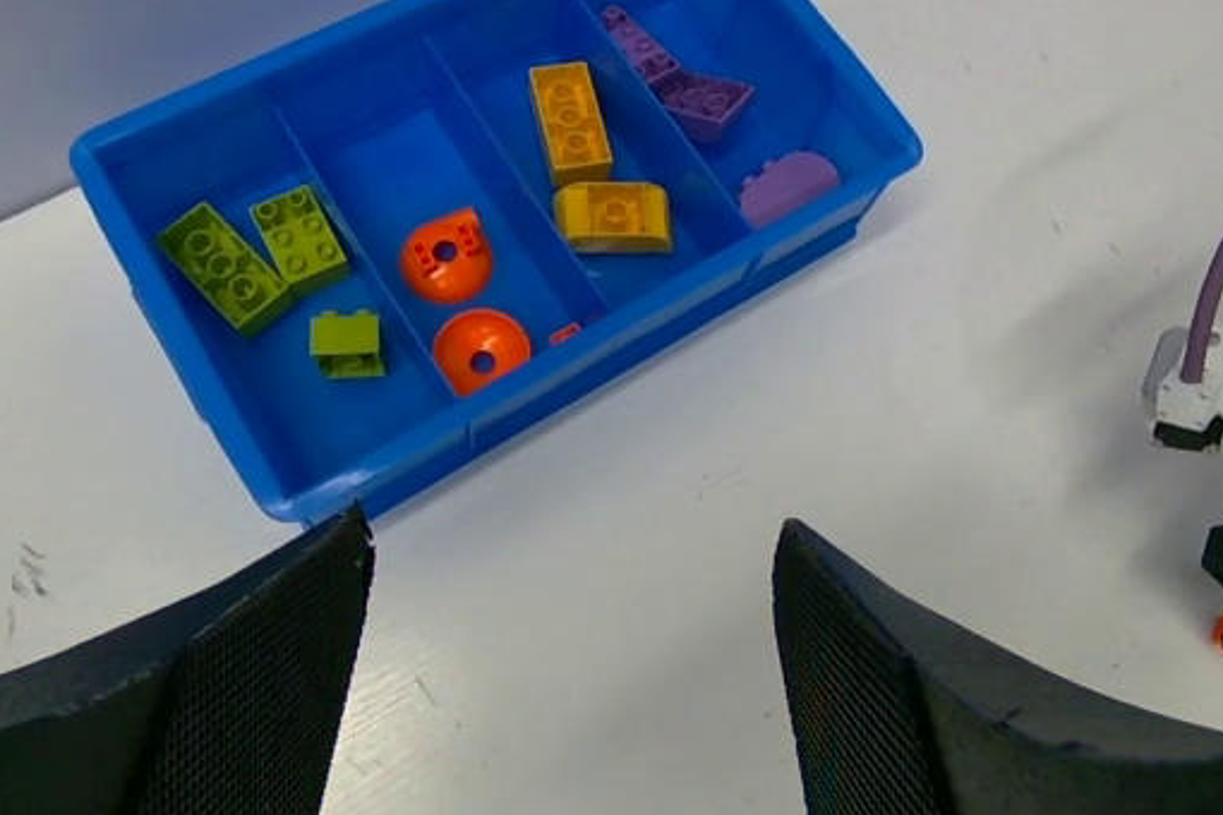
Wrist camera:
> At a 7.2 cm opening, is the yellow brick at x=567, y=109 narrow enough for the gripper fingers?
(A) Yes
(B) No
A
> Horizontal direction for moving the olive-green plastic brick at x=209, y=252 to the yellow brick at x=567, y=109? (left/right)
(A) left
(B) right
B
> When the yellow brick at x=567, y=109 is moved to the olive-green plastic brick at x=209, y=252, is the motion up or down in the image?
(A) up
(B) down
B
